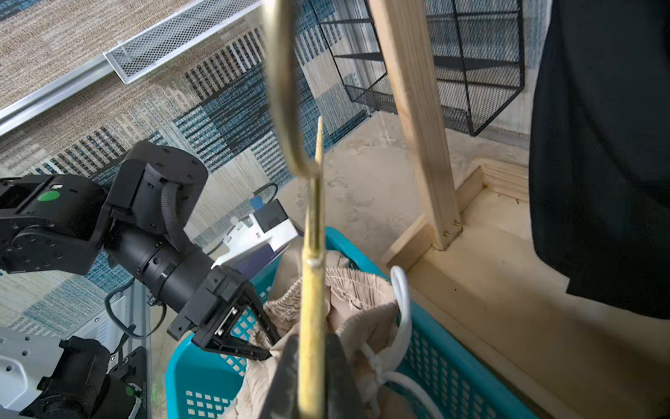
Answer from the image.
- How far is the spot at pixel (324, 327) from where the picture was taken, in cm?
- Estimated at 8.1 cm.
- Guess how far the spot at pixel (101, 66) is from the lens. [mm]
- 478 mm or so.
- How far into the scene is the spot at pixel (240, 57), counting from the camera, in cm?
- About 61.6 cm from the camera.
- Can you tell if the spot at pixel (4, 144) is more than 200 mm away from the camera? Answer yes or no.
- Yes.
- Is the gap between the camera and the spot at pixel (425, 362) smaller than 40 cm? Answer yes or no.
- Yes.
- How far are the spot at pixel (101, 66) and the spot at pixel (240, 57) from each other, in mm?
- About 265 mm, straight-line.
